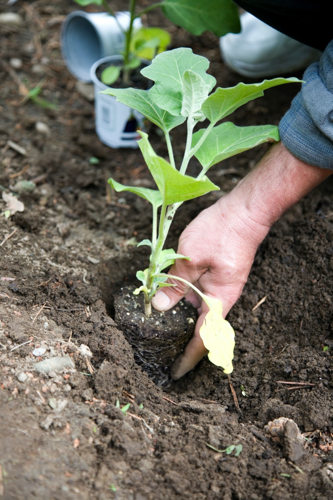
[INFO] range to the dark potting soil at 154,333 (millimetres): 586
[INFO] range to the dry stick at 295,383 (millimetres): 555
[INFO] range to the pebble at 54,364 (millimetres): 512
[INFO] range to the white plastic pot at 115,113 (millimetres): 794
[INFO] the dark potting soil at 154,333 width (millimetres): 75
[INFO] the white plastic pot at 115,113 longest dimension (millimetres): 126
